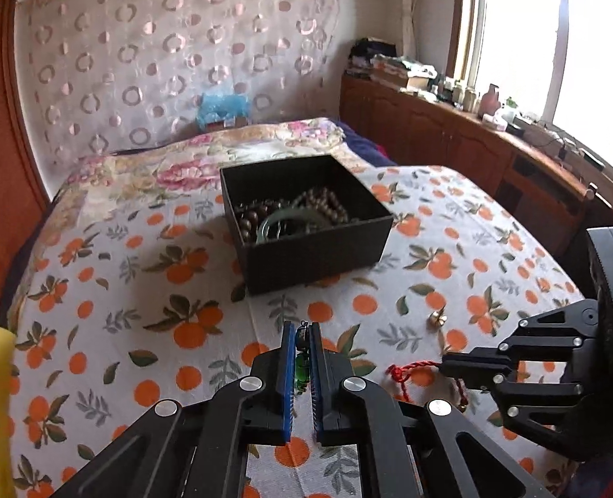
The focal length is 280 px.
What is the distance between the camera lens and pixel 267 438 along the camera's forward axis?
0.203ft

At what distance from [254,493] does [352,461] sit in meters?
0.065

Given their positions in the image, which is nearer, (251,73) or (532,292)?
(532,292)

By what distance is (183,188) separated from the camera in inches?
35.06

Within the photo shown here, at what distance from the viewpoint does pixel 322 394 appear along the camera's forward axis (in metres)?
0.075

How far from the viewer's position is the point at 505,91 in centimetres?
109.2

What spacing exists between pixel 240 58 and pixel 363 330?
206.2 cm

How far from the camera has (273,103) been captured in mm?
1886

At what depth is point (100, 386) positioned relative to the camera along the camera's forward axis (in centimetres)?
14.5

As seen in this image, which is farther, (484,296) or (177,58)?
(177,58)

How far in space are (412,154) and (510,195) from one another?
2.375 feet

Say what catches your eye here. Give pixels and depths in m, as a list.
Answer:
- black cardboard box (315, 253): 0.214 m

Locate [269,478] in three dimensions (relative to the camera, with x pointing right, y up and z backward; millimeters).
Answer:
(-22, -138, -121)

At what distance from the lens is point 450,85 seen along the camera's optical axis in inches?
56.58

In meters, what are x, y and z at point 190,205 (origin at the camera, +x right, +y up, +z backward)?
(-0.142, 0.055, -0.313)

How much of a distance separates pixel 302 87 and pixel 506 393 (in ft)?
7.282

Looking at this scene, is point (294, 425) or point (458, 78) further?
point (458, 78)

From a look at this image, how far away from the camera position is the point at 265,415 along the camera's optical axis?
0.067 m
